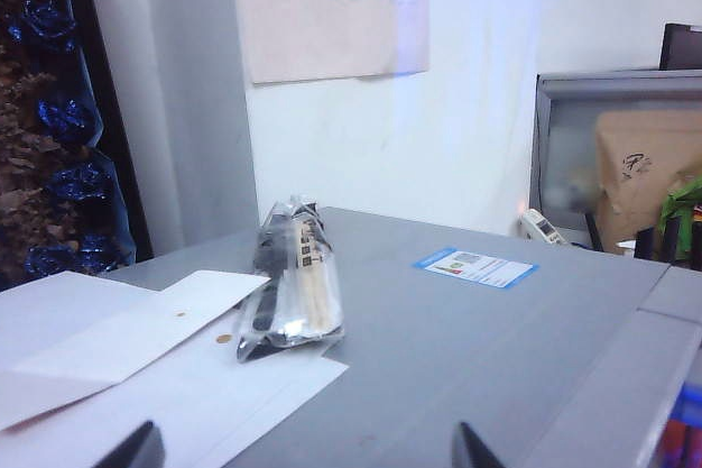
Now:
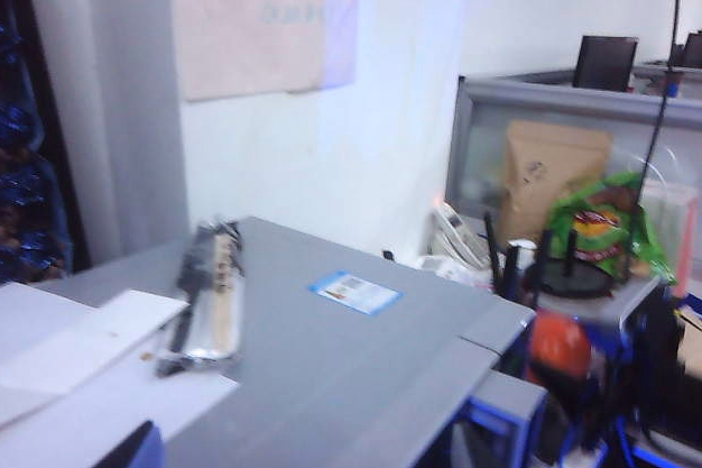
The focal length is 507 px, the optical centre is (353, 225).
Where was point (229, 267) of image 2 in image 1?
[314, 241]
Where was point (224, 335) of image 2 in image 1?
[321, 308]
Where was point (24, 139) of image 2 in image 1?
[83, 136]
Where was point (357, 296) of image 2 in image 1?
[478, 271]
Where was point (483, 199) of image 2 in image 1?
[572, 205]
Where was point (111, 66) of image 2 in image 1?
[173, 64]
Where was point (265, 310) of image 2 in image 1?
[364, 288]
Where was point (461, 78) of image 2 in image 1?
[538, 76]
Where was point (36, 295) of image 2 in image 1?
[89, 282]
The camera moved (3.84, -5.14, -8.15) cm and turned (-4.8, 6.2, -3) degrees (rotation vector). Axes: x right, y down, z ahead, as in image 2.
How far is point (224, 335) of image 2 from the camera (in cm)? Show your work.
Match in image 1: (321, 308)
Lens distortion: small
With the camera's turn undone = (321, 308) rotated by (4.8, -6.2, 3) degrees = (263, 262)
Shift in y = 262 - 335 = -73 px
Pixels from centre = 262 - 225 = 37 px
Depth = (focal length * move down - pixels from centre * move ahead) / shift = (507 * (-5.14) - 37 * (-8.15)) / (-73) = (-2605.98 - (-301.55)) / (-73) = -2304.43 / (-73) = 31.6 cm
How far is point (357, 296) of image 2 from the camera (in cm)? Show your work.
Match in image 1: (478, 271)
Lens distortion: small
With the camera's turn undone = (478, 271) rotated by (4.8, -6.2, 3) degrees = (419, 233)
Shift in y = 233 - 296 = -63 px
Pixels from centre = 233 - 225 = 8 px
Depth = (focal length * move down - pixels from centre * move ahead) / shift = (507 * (-5.14) - 8 * (-8.15)) / (-63) = (-2605.98 - (-65.2)) / (-63) = -2540.78 / (-63) = 40.3 cm
